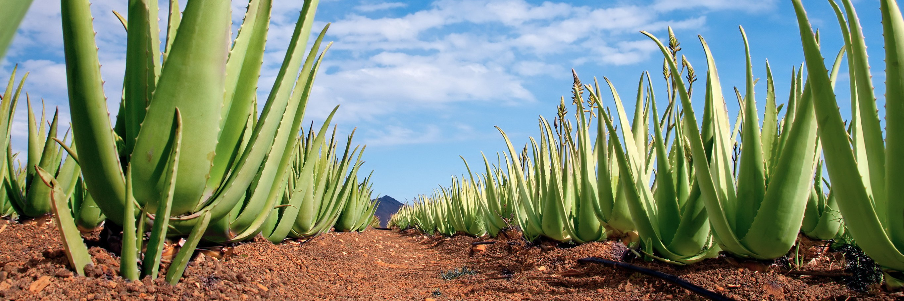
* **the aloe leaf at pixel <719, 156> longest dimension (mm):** 560
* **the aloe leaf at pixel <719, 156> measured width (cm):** 7.6
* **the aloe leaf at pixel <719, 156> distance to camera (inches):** 57.6
